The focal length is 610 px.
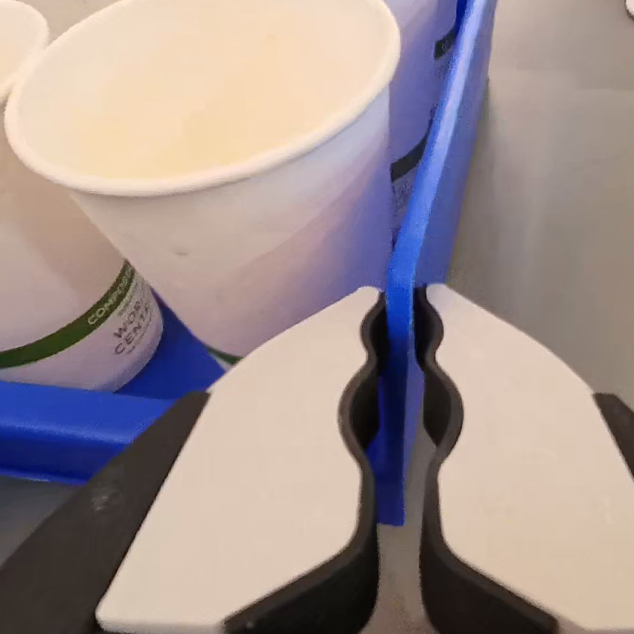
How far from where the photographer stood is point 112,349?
8.57 inches

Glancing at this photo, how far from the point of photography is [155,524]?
76 mm

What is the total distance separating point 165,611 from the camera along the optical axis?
0.07 m

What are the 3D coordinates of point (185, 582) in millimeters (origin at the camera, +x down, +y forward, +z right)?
(29, 69, -14)

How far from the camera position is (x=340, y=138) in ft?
0.41

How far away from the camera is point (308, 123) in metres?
0.17

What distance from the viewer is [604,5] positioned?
1.224ft

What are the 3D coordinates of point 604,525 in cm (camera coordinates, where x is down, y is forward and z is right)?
(2.5, 6.9, 3.5)

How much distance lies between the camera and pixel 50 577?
71 millimetres

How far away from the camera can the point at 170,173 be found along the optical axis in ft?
0.59

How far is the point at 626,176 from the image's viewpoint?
262mm
